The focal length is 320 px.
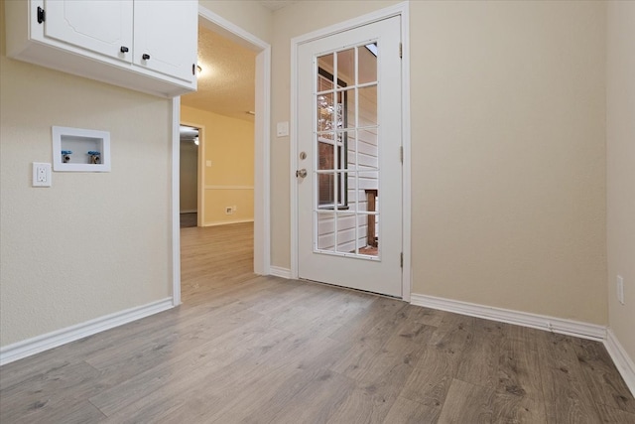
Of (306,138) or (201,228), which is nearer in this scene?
(306,138)

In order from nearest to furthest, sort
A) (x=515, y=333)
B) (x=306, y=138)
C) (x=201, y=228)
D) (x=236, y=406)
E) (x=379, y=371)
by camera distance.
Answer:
(x=236, y=406)
(x=379, y=371)
(x=515, y=333)
(x=306, y=138)
(x=201, y=228)

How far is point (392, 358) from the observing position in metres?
1.49

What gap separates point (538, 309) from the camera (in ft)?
6.00

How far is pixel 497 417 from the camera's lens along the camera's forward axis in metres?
1.10

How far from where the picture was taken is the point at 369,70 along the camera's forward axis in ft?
7.88

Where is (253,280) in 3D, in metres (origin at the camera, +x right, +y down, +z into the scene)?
(-0.55, 0.59, 2.77)

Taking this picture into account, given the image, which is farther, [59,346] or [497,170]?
[497,170]

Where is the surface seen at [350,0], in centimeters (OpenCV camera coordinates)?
(25, -161, 246)

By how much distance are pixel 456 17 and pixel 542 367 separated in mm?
1997

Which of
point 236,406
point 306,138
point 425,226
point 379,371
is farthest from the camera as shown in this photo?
point 306,138

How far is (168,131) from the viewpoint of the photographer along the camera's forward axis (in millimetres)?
2061

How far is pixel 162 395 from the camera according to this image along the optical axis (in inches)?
47.6

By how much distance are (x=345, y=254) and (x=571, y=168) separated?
1.51m

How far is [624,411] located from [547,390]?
0.22 m

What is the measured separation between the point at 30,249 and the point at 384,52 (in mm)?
2379

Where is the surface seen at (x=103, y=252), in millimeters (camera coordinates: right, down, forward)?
(-1179, 224, 1778)

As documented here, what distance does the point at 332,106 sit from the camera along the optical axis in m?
2.57

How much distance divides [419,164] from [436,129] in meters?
0.24

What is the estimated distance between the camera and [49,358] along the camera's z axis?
1.47 metres

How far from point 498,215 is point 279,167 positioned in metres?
1.75

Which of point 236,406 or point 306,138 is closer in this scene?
point 236,406

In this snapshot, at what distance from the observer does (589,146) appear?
1685mm
